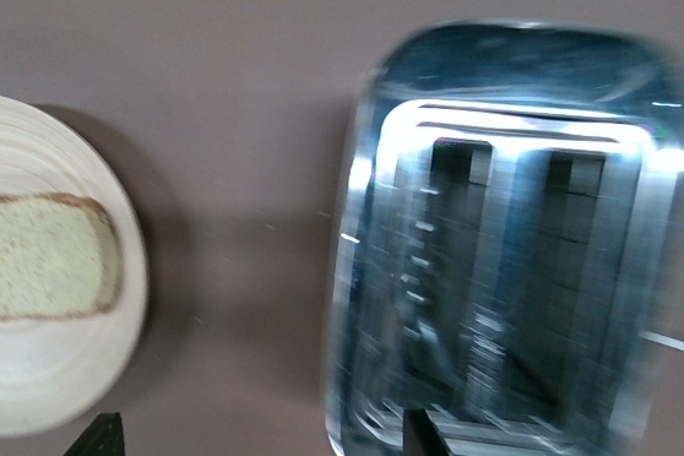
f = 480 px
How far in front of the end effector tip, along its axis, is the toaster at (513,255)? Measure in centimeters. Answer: Approx. 7.1 centimeters.
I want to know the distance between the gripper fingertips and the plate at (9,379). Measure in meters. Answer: Something like 0.385 meters.
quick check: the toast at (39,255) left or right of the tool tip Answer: left
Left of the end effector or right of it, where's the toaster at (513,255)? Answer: Hmm, right.
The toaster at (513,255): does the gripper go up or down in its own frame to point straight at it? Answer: Move the gripper up.
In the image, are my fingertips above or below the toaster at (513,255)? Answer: In the image, the fingertips are below the toaster at (513,255).
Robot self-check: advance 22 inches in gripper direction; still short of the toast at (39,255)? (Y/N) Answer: N
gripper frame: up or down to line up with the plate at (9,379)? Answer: The gripper should go down.
